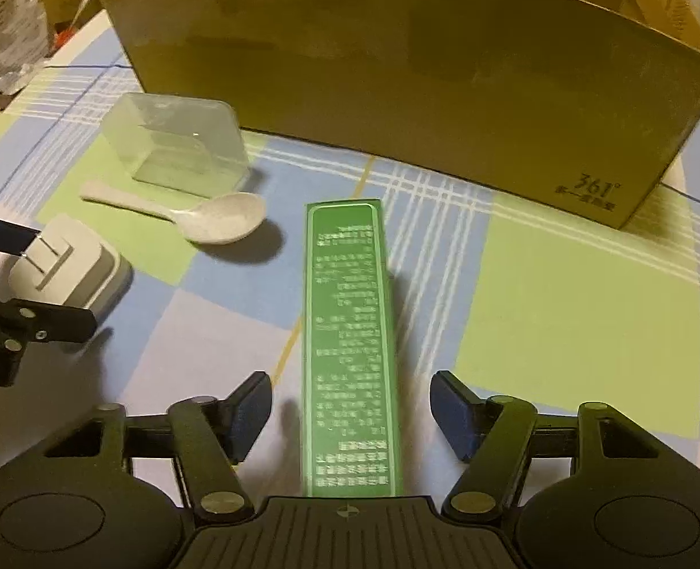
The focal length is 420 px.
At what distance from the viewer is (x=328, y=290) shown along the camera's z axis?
135 millimetres

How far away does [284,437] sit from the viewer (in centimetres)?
18.1

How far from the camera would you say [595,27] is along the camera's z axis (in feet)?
0.411

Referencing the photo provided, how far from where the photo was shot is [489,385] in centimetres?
18.7

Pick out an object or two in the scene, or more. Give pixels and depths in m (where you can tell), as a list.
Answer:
- open cardboard box (405, 71): 0.186 m
- green carton (348, 339): 0.126 m
- crumpled silver bag (6, 35)
- round table (577, 294): 0.204 m

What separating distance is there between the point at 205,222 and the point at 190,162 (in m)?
0.036

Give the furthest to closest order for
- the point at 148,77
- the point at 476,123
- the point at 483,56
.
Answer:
the point at 148,77 > the point at 476,123 > the point at 483,56

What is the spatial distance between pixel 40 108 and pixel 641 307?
51.1 centimetres

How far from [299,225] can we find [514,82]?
0.440 ft

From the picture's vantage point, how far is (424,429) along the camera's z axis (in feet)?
0.590

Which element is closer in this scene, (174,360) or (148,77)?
(174,360)

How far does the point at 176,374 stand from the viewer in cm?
19.7

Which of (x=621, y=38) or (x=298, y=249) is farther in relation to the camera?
(x=298, y=249)

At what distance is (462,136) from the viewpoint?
0.692 ft

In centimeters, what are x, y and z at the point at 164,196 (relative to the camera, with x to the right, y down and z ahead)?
(-11.6, -5.5, 24.7)

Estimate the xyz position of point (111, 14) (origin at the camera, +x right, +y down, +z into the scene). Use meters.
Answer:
(-0.149, -0.168, 0.197)

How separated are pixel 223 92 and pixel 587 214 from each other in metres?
0.232

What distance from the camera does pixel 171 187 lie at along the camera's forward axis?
0.245m
